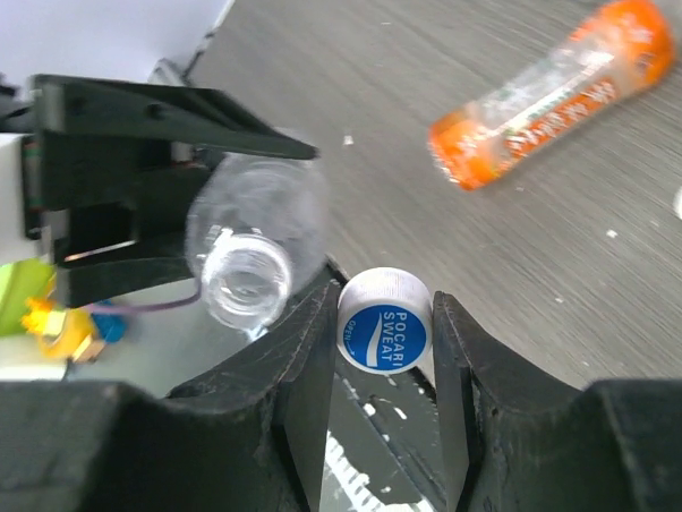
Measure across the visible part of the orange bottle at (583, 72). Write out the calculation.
Real size ≈ 5.3 cm
Edges: (565, 42), (604, 108)
Size in pixels = √((604 − 565)² + (108 − 42)²) = 77 px
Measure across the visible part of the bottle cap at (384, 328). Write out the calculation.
Real size ≈ 3.1 cm
Edges: (384, 267), (384, 374)
Size in pixels = 374 − 267 = 107 px
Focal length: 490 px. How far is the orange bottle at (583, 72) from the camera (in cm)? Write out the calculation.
Depth = focal length × real size / size in pixels = 490 × 5.3 / 77 = 33.7 cm
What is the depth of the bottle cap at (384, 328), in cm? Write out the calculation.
Depth = focal length × real size / size in pixels = 490 × 3.1 / 107 = 14.2 cm
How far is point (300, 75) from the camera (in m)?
0.568
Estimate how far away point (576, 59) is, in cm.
32.9
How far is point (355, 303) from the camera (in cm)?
13.6
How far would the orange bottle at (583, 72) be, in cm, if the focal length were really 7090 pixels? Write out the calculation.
Depth = focal length × real size / size in pixels = 7090 × 5.3 / 77 = 488.0 cm
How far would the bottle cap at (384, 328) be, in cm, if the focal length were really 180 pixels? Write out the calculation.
Depth = focal length × real size / size in pixels = 180 × 3.1 / 107 = 5.2 cm
